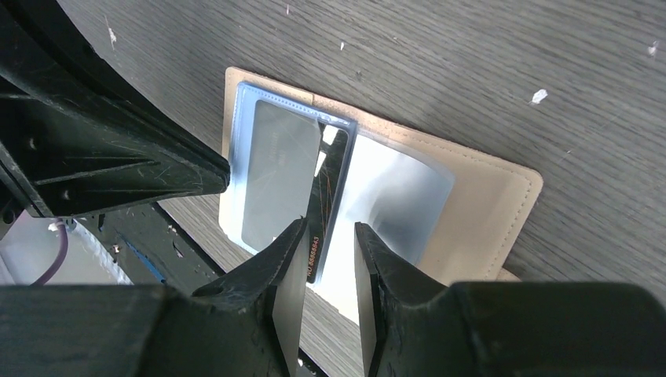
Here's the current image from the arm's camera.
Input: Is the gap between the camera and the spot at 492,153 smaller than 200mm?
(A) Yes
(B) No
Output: A
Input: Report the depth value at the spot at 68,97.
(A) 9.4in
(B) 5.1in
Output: B
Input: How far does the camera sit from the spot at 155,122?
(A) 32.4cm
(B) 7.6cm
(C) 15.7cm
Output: C
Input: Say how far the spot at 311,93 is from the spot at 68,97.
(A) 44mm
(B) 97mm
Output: B
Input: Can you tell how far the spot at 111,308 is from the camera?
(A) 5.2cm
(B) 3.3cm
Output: B
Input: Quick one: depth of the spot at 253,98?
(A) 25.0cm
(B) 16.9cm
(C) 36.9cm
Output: B
